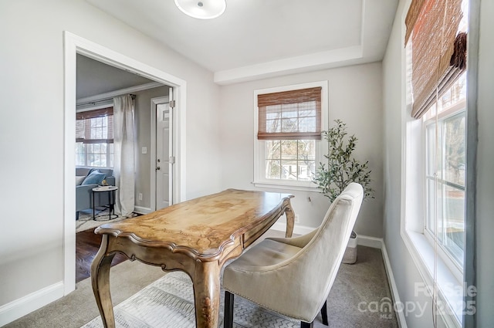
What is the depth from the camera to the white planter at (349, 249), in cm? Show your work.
Edge pixels: (354, 231), (344, 263)
Actual span parallel to the image plane ≈ 36.2 cm
Span in the image = √((354 − 344)² + (263 − 231)²) = 34 px
Focal length ≈ 220 px
Depth = focal length × actual span ÷ span in the image = 220 × 36.2 ÷ 34 = 234.2 cm
